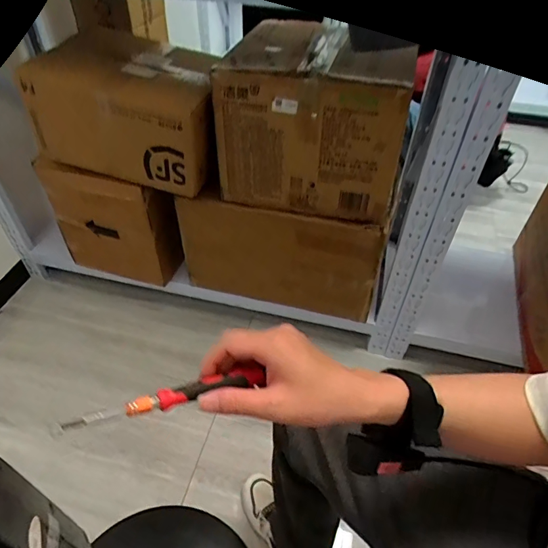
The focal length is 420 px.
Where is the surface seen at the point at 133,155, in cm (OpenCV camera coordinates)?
(-30.7, -26.0, 92.4)

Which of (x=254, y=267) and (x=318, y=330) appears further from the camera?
(x=318, y=330)

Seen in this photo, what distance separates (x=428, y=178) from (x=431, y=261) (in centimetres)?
20.3

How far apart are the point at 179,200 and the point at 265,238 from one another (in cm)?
22.9

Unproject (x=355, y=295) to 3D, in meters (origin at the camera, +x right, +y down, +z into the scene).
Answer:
(0.211, 0.056, 1.097)

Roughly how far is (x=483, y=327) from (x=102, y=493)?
1094 millimetres

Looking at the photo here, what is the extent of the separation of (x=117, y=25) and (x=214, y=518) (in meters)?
1.368

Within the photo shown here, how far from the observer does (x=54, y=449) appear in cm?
105.0

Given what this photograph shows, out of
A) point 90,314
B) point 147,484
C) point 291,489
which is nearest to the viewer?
point 291,489

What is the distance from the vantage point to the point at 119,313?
1.330 meters

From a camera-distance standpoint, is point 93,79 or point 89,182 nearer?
point 93,79

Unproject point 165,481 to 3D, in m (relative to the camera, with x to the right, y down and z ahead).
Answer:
(-0.253, 0.486, 0.987)

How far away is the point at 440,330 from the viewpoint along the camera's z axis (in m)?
1.135

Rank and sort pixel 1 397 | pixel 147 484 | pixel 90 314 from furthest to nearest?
pixel 90 314, pixel 1 397, pixel 147 484

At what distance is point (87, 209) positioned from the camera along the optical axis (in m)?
1.099

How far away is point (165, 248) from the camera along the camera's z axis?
3.757 ft

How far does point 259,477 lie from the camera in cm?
94.5

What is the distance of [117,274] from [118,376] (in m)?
0.293

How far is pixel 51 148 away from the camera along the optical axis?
0.999 metres

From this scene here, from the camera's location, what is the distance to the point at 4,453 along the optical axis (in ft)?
3.382

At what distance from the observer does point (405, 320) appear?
3.656 ft

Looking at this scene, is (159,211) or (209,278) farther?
(209,278)

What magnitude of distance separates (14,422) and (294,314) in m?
0.783
